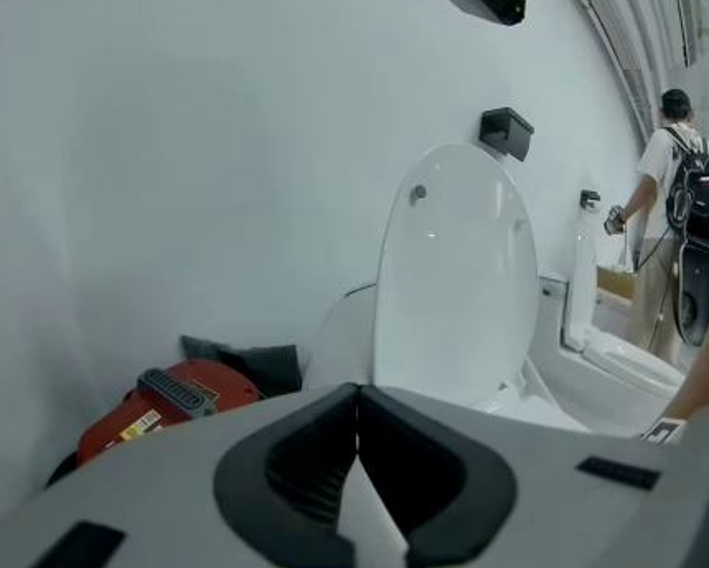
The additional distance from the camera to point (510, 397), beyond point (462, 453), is thirty-two centimetres.
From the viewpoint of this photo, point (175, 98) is thirty-four centimetres away.
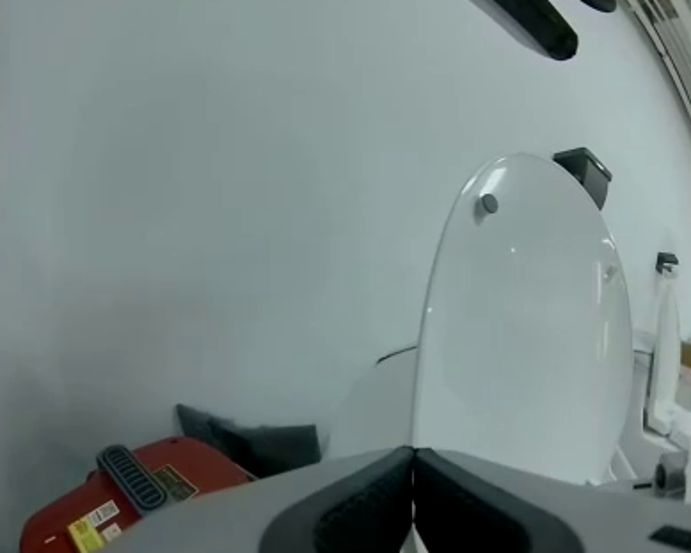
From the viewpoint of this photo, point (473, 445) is fourteen centimetres away.
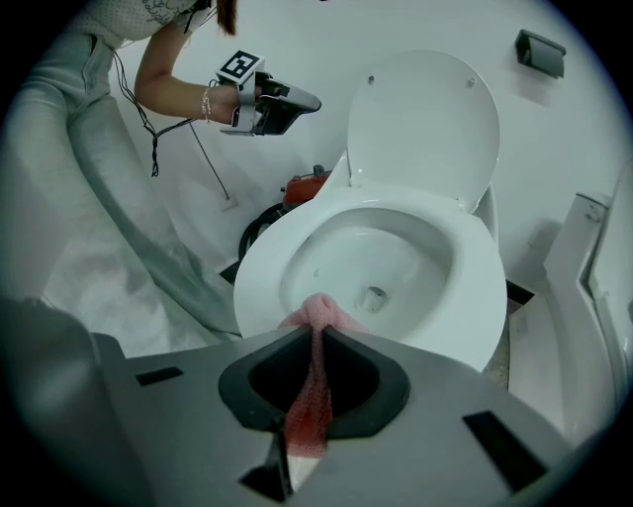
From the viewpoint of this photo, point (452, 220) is twenty-two centimetres away.
